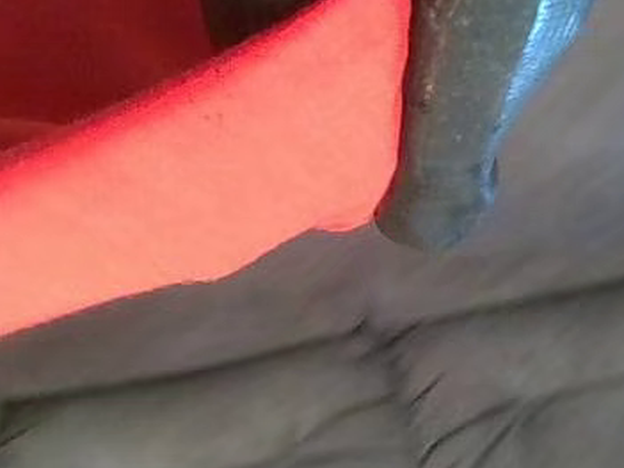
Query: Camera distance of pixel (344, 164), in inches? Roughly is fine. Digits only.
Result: 3
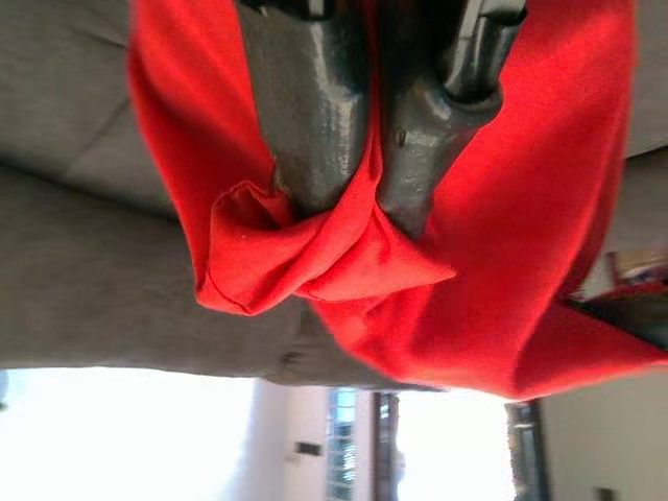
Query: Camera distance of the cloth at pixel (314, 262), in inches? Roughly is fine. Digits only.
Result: 3
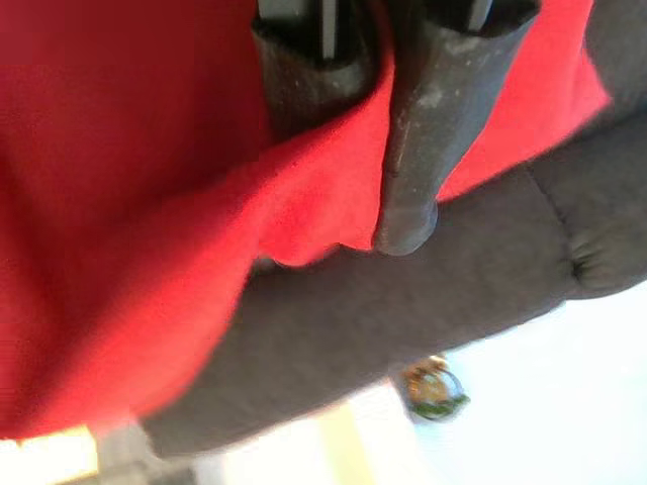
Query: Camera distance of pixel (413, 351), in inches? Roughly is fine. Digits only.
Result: 22
